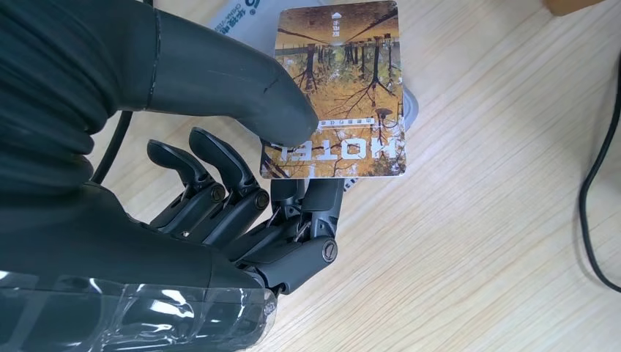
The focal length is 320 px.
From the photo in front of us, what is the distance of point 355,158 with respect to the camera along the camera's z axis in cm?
13.5

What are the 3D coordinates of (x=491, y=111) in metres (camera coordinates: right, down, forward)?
(0.136, -0.051, 0.234)

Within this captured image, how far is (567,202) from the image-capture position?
0.25 m

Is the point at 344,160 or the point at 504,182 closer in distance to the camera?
the point at 344,160

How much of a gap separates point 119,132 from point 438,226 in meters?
0.24

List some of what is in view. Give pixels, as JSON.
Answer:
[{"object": "card", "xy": [337, 92]}]

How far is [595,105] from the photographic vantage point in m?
0.24

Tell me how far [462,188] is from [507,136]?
5.2 centimetres

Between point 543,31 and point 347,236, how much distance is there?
0.681 feet

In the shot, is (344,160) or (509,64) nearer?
(344,160)

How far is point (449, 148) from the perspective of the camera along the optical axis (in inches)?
9.25

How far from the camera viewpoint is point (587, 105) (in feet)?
0.79

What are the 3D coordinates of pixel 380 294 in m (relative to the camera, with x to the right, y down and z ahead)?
(0.056, 0.090, 0.246)

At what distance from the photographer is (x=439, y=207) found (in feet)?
0.79

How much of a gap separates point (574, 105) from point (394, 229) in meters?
0.17

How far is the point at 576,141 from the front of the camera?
243mm

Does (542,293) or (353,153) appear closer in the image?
(353,153)

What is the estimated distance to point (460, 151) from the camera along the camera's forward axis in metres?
0.24
